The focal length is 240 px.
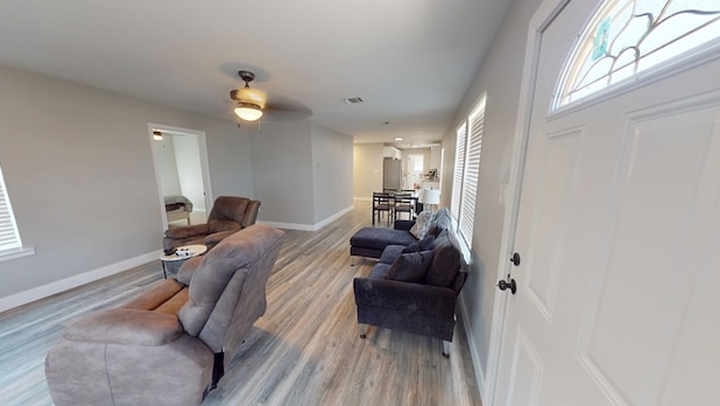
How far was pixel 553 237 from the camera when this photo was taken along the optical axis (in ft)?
2.80

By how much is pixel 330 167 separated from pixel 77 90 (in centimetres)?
416

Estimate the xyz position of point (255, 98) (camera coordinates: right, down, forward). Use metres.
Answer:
(-1.03, -1.04, 2.38)

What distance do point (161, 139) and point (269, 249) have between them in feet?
21.1

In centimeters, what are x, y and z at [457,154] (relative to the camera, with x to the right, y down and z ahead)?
(154, -76, 375)

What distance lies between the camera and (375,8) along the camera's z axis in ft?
4.91

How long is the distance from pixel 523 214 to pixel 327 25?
1.71 meters

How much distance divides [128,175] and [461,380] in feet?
15.3

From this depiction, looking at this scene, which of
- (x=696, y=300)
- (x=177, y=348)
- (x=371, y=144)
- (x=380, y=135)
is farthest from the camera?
(x=371, y=144)

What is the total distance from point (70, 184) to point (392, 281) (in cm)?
393

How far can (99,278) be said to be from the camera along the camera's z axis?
3.13 metres

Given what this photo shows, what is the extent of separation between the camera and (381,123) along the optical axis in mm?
5033

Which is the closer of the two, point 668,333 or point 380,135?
point 668,333

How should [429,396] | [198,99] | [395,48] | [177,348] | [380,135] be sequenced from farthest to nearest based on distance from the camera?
[380,135] → [198,99] → [395,48] → [429,396] → [177,348]

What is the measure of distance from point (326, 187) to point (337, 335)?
418cm

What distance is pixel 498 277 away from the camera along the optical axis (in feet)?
4.44

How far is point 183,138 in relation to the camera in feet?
21.7

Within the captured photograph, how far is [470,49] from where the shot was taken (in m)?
1.93

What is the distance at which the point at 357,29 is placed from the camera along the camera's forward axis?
1707 millimetres

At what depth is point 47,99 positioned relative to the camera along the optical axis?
2664mm

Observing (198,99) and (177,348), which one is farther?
(198,99)

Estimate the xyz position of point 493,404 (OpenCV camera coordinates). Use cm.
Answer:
(77, 116, 136)

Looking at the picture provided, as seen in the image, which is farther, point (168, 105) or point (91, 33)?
point (168, 105)
